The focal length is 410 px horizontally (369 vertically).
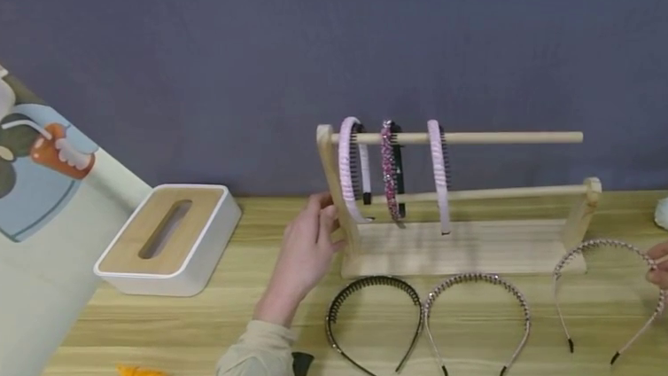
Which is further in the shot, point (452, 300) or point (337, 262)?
point (337, 262)

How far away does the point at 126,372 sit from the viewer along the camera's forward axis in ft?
1.671

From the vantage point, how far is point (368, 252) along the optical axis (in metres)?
0.591

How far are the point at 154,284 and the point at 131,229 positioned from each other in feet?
0.363

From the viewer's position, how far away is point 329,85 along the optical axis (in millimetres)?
496

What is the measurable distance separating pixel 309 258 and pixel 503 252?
0.904 ft

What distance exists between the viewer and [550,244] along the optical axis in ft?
1.766

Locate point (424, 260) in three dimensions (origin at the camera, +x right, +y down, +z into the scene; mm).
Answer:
(123, 112, 560)

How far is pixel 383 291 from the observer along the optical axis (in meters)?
0.543

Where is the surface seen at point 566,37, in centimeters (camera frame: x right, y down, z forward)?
(23.6, -17.3, 39.5)

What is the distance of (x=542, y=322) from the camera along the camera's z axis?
0.459 meters

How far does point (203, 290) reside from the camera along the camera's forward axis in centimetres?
61.1

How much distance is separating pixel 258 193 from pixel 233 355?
362 millimetres

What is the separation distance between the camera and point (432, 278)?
537 millimetres

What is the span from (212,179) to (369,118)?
12.03 inches

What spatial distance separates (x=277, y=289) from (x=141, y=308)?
27.1cm

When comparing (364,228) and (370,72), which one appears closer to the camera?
(370,72)

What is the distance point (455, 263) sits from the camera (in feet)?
1.785

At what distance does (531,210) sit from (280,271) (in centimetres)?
39.0

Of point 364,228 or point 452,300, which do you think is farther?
point 364,228

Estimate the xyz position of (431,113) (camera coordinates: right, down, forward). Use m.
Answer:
(0.115, -0.100, 0.489)
